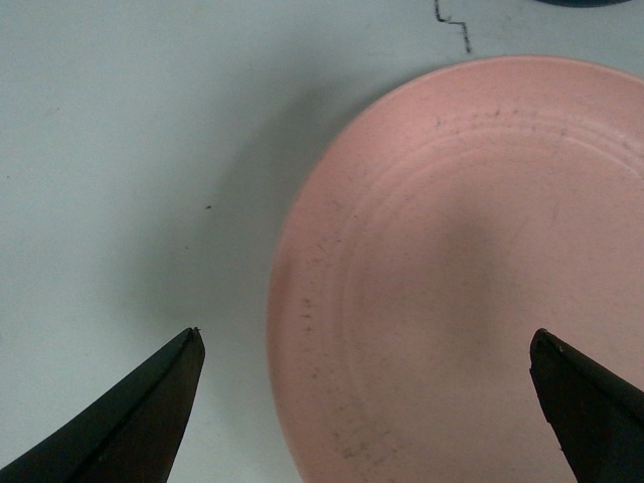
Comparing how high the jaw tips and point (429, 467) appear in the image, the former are higher.
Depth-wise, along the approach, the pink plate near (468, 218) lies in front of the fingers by 3.6 inches.
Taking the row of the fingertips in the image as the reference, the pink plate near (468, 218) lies above it.
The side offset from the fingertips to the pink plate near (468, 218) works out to 2.3 inches to the right.
